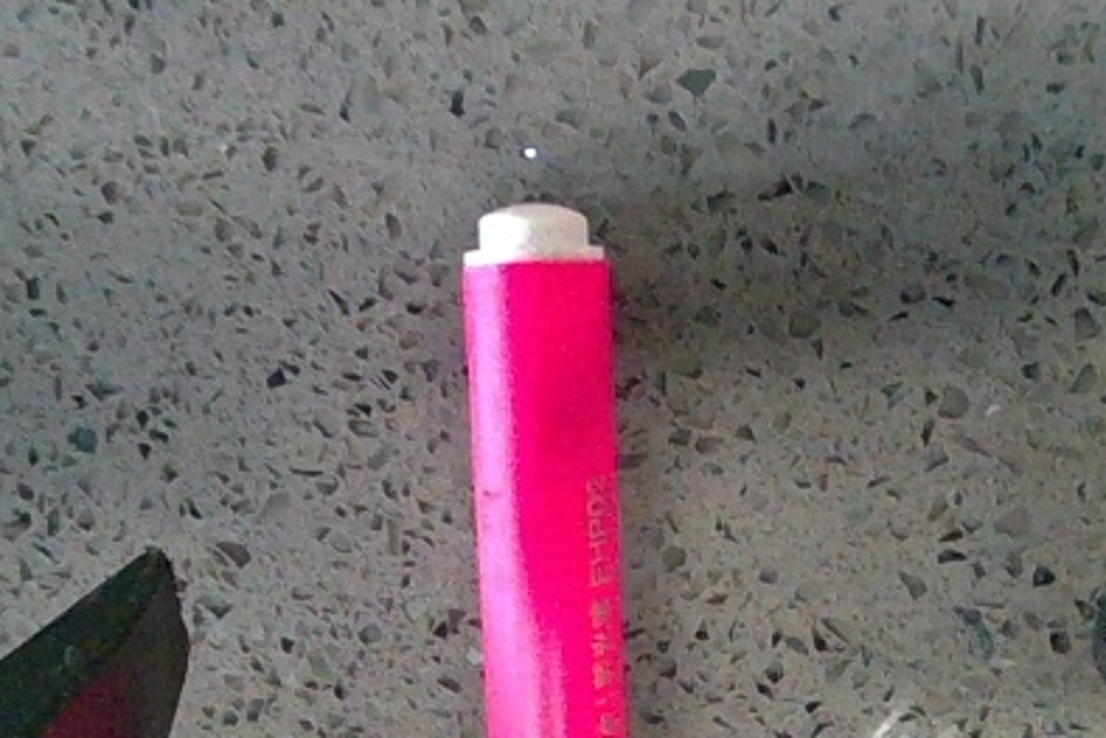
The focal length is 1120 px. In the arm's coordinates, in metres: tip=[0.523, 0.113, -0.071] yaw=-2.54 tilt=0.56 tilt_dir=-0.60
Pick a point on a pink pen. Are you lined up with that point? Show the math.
Pink pen: pixel (537, 273)
Going straight down, the gripper lands at: (649, 541)
Offset right in the image ≈ -0.010 m
Offset up in the image ≈ 0.029 m
Image right, in the arm's axes = (cos(yaw), sin(yaw)) = (cos(-2.54), sin(-2.54)) = (-0.824, -0.566)
Image up, in the arm's axes = (-sin(yaw), cos(yaw)) = (0.566, -0.824)
Move = offset right × image right + offset up × image up = -0.010 × (-0.824, -0.566) + 0.029 × (0.566, -0.824) = (0.025, -0.018) m
Goal = tip + move = (0.523, 0.113) + (0.025, -0.018) = (0.548, 0.095) m
Length of the move = √(0.025² + (-0.018)²) = 0.031 m
Lined up (within 0.02 m)? 0.031 ≥ 0.02, so no
